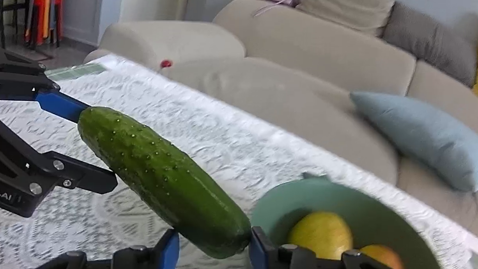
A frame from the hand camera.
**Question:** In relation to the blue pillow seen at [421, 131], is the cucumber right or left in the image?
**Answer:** Left.

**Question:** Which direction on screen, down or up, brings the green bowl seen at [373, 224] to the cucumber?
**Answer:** Up.

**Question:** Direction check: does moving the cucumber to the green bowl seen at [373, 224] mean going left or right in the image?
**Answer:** Right.

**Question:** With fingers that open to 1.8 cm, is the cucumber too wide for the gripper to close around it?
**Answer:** Yes.

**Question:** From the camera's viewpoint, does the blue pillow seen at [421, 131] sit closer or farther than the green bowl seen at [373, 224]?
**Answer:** Farther.

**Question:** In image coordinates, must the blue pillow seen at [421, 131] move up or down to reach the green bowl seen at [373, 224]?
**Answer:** Down.

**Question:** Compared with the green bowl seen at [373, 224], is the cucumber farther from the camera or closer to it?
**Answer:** Closer.

